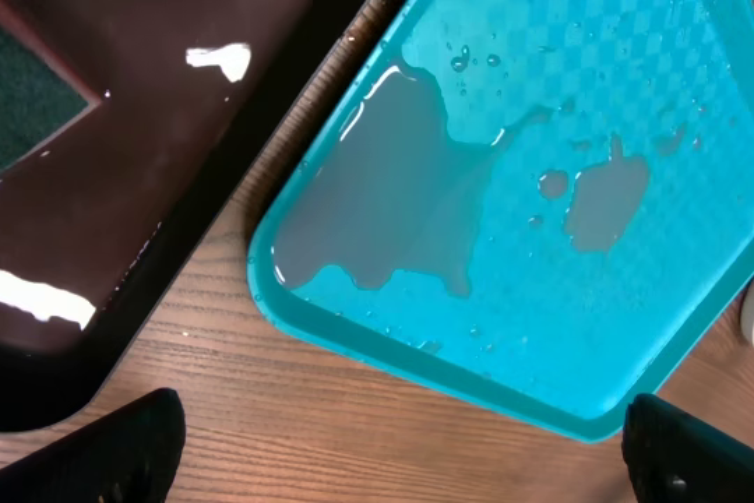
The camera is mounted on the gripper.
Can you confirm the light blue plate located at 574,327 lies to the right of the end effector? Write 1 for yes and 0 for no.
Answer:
1
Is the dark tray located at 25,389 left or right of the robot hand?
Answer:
Left.
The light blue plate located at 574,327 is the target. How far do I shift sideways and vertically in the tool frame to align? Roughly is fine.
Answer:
13 centimetres right, 14 centimetres down.
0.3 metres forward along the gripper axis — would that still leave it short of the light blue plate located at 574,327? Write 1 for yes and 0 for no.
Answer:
0
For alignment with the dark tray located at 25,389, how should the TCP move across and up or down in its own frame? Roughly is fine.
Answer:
15 centimetres left, 6 centimetres down.
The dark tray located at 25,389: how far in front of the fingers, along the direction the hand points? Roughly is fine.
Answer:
7 centimetres.
